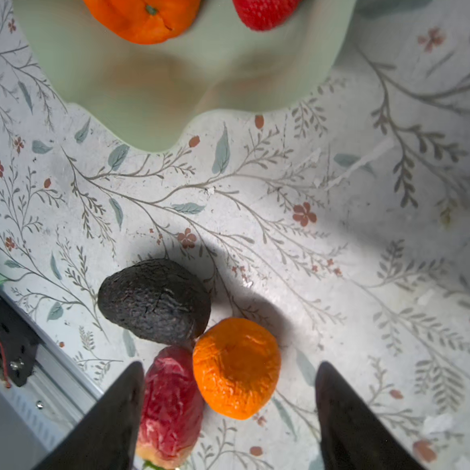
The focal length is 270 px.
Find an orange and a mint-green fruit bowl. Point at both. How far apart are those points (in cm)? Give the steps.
Orange: pixel (238, 360), depth ≈ 14.9 cm
Mint-green fruit bowl: pixel (144, 87), depth ≈ 16.9 cm
Offset across the image ≈ 16.1 cm
Depth offset = 16.9 - 14.9 = 2.0 cm
Distance = √(offset across the image² + depth offset²) = √(16.1² + 2.0²) = 16.2 cm
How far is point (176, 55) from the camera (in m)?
0.187
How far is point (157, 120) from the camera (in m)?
0.149
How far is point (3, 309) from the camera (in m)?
0.311
